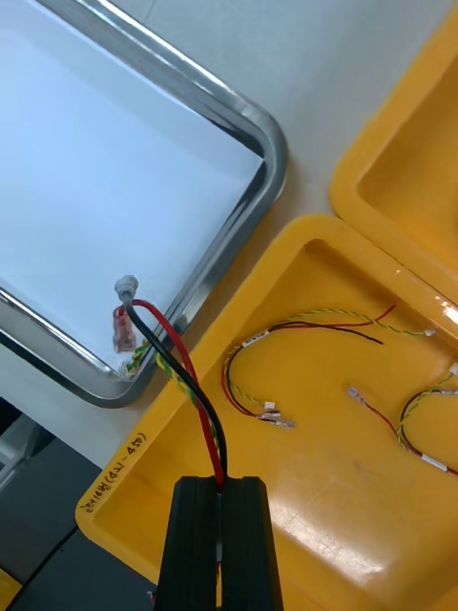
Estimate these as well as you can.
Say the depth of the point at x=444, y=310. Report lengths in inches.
8.7 in
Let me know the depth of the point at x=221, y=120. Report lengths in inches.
10.4 in
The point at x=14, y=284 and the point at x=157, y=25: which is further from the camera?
the point at x=14, y=284
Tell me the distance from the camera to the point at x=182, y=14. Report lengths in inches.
10.2 in
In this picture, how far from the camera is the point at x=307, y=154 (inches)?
10.7 in
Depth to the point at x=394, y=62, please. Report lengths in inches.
9.8 in
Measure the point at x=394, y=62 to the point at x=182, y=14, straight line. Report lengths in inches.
5.9 in
